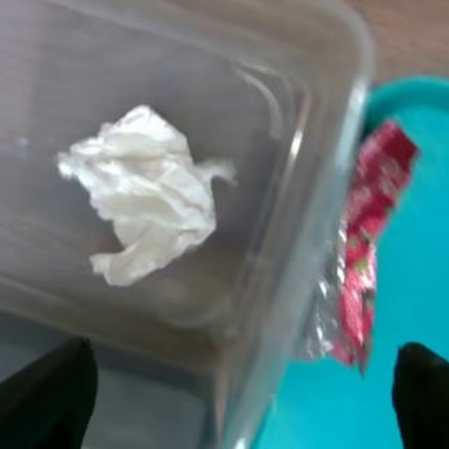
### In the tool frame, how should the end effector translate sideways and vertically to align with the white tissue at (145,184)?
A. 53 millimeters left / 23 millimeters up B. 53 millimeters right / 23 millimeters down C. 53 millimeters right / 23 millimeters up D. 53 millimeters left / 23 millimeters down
D.

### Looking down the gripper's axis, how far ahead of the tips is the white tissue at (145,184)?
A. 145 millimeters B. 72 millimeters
A.

